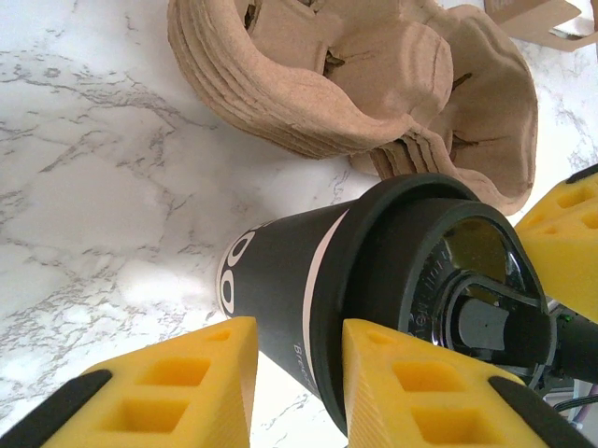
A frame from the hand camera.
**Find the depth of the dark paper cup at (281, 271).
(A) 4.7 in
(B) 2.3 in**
A

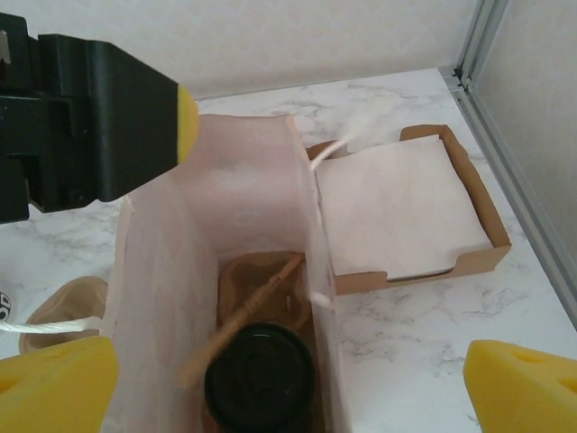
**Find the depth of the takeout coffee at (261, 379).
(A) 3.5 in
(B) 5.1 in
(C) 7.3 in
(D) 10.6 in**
D

